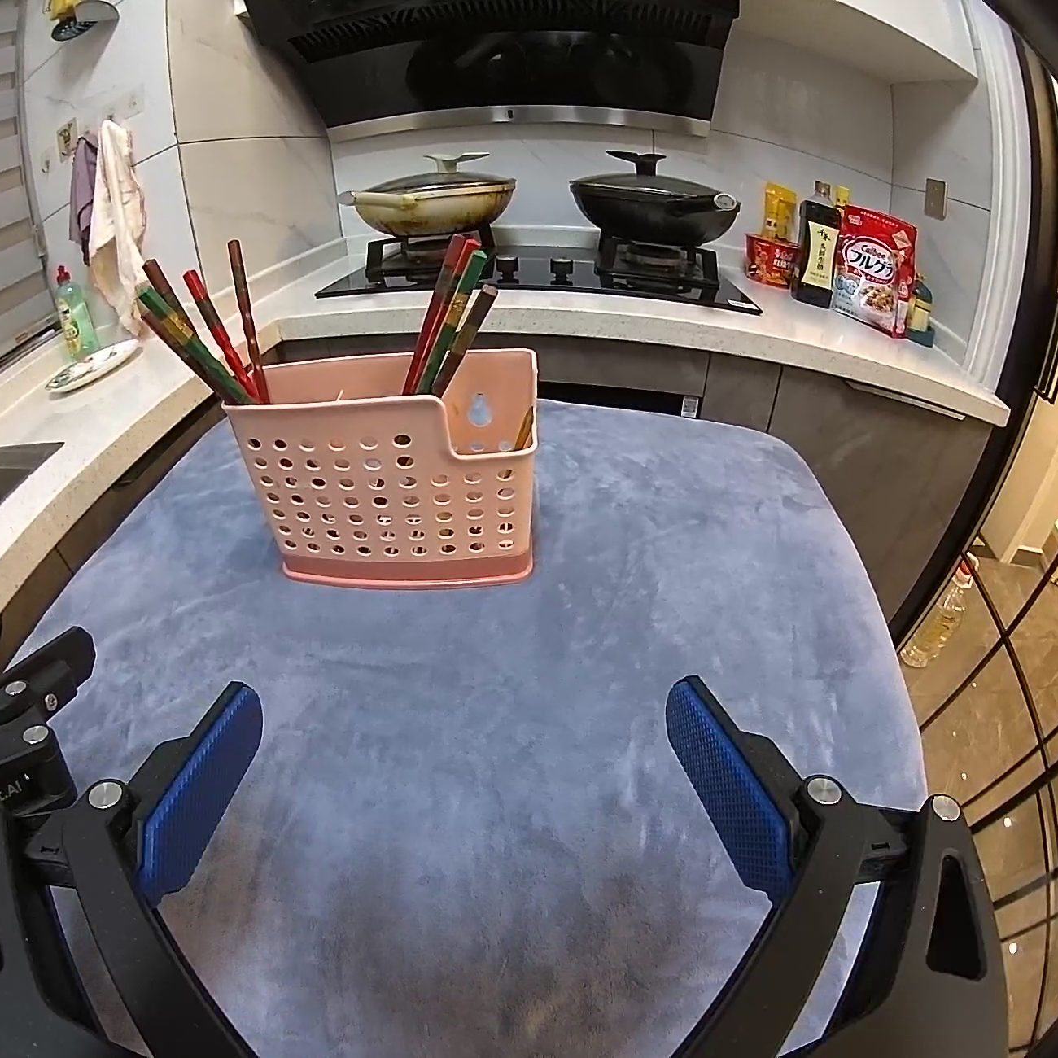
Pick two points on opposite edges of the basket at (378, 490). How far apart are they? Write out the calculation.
Real size ≈ 15.9 cm
Edge pixels: (380, 354), (388, 588)
Size in the image = √((388 - 380)² + (588 - 354)²) = 234 px
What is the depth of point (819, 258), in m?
0.677
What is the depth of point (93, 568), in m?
0.381
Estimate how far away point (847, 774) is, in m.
0.215
